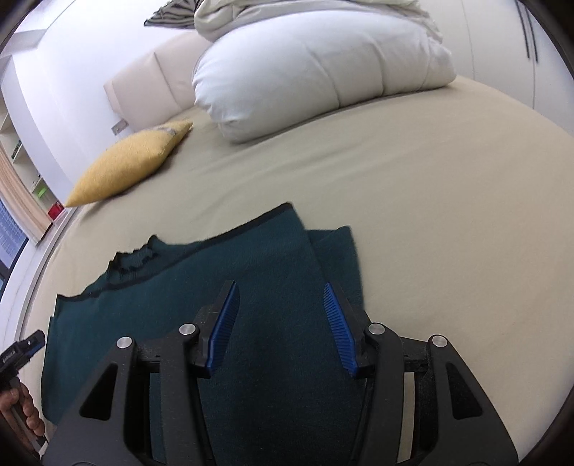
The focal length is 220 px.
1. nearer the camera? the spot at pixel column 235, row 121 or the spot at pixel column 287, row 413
spot at pixel column 287, row 413
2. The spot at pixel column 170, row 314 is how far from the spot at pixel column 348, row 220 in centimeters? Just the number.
17
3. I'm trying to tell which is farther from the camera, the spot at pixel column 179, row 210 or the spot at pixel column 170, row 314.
spot at pixel column 179, row 210
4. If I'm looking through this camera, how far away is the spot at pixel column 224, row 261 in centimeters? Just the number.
19
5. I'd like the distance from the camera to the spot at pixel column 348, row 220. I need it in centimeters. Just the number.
18
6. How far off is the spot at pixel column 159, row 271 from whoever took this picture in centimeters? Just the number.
21
